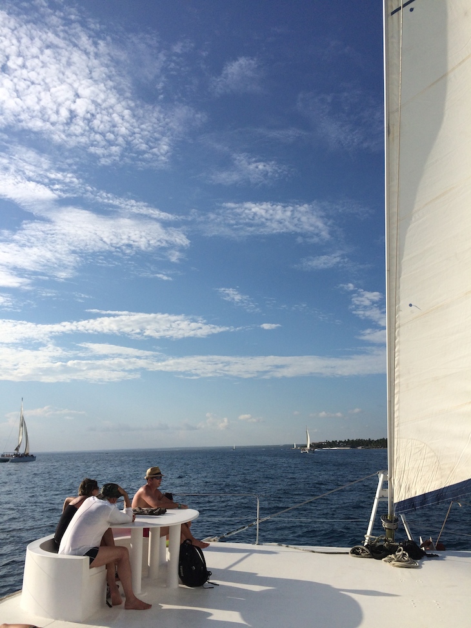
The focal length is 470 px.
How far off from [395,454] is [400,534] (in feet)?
40.3

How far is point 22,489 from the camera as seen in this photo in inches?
1342

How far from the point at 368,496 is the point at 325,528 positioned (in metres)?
10.2

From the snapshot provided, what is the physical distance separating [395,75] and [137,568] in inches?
189

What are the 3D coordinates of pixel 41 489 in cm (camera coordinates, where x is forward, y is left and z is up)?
(3338, 1366, -1236)

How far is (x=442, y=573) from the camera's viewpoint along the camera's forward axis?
4.51 meters

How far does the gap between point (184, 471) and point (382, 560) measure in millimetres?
47321

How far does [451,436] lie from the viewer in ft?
12.9

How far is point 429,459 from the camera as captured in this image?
13.3 feet

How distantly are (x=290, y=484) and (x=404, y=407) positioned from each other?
3126 cm

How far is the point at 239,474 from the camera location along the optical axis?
45.0 meters

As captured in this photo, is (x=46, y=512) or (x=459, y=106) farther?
(x=46, y=512)

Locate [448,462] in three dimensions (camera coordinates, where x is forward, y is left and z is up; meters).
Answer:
(3.94, -1.77, -1.23)

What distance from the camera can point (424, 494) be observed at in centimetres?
410

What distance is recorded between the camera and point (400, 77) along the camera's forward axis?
414 centimetres

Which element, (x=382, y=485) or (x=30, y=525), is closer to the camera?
(x=382, y=485)

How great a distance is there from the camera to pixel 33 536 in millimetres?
16062

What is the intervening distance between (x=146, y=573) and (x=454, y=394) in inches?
131

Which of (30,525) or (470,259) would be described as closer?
(470,259)

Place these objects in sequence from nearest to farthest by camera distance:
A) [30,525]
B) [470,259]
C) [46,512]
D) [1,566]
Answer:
[470,259] < [1,566] < [30,525] < [46,512]

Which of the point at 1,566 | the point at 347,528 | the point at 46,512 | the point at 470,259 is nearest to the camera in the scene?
the point at 470,259

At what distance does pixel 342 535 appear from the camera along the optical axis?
46.3ft

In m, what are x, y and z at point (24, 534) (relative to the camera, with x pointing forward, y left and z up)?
(16.86, 7.50, -7.83)
